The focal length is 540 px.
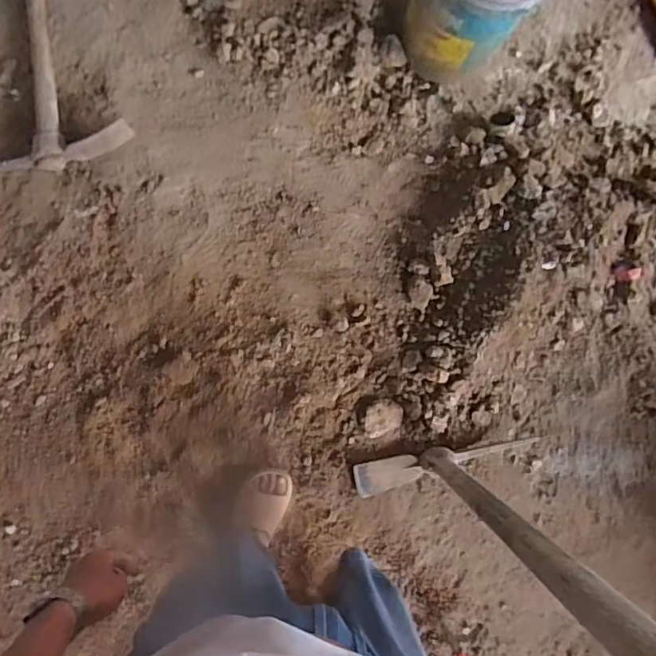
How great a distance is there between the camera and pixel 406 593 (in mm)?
1314

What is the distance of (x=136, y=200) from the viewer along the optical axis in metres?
1.44

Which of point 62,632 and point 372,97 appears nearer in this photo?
point 62,632

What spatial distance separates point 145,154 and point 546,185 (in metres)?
1.05

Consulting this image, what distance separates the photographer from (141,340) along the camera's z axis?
1370mm

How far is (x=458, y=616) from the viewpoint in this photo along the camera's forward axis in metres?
1.31

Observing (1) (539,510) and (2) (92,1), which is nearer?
(1) (539,510)

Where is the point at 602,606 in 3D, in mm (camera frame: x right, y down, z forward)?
(261, 268, 516)

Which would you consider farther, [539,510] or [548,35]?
[548,35]

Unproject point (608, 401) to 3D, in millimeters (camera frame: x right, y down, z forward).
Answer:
(713, 196, 1432)

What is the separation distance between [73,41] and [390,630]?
1.66 m

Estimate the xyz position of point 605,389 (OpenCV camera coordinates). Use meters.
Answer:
(0.703, 0.165, 1.431)

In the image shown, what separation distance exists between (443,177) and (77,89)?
3.355 feet

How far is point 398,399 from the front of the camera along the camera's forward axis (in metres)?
1.38

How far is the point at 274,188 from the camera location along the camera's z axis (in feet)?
4.86

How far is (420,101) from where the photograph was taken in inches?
60.91

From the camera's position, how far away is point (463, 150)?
1.50m

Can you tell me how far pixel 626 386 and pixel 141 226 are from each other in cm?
132.8

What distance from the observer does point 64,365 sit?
4.477ft

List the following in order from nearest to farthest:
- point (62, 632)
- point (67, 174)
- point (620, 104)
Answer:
point (62, 632) → point (67, 174) → point (620, 104)

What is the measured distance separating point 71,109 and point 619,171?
1484 mm

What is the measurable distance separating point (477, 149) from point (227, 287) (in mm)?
748

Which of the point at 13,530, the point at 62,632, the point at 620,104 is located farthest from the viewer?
the point at 620,104
